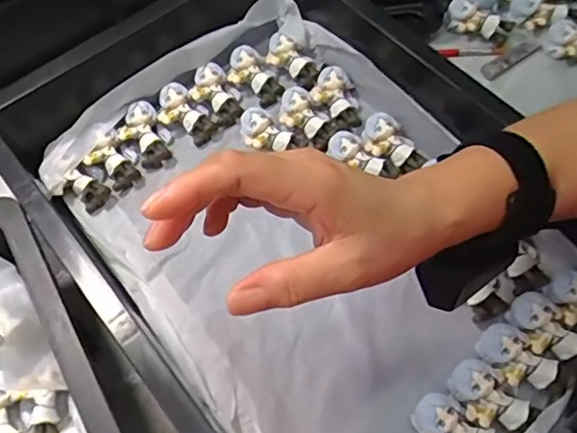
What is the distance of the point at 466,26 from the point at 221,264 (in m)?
0.29

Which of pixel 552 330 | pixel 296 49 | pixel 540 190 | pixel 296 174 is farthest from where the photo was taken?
pixel 296 49

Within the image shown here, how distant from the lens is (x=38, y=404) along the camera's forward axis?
375mm

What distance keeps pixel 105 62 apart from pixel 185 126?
10.2 centimetres

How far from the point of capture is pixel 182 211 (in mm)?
239

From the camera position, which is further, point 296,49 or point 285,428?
point 296,49

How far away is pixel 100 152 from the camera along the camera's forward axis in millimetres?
469

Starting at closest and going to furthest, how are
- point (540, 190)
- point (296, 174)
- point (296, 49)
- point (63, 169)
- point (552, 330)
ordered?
1. point (296, 174)
2. point (540, 190)
3. point (552, 330)
4. point (63, 169)
5. point (296, 49)

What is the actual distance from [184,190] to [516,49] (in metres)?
0.38

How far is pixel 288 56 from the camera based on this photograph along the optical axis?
0.51 meters

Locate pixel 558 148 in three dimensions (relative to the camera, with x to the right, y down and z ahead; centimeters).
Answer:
(14.5, -3.7, 30.9)

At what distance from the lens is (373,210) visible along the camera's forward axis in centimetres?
26.0

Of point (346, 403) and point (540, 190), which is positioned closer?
point (540, 190)

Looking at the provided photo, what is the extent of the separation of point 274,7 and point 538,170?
29.6 centimetres

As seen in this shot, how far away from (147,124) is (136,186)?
0.06m

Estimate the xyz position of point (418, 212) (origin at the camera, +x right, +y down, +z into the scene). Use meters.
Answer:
(0.063, -0.002, 0.276)

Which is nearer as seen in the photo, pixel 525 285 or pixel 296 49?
pixel 525 285

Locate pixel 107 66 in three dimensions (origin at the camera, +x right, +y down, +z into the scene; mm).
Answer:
(-166, -138, 515)

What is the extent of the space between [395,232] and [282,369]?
0.593 ft

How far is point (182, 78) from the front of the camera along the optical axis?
49.9cm

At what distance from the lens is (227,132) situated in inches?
19.70

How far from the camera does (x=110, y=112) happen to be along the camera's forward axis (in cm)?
48.0

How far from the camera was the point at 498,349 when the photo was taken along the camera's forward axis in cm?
37.8
